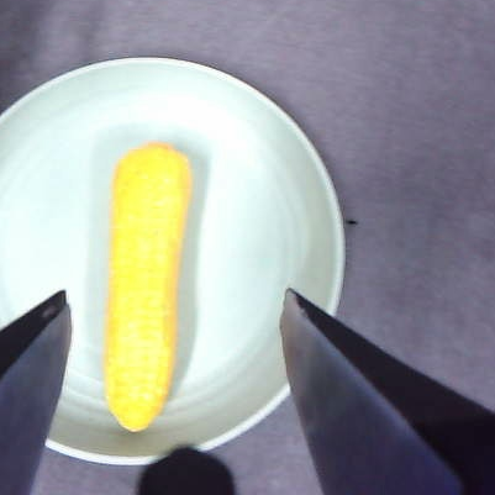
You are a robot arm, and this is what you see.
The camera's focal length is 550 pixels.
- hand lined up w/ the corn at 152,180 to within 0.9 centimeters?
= No.
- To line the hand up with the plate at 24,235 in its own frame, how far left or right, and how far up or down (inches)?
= 3.2 to the left and 2.1 down
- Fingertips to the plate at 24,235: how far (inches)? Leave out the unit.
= 7.3
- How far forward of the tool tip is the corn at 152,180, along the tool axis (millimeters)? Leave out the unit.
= 135
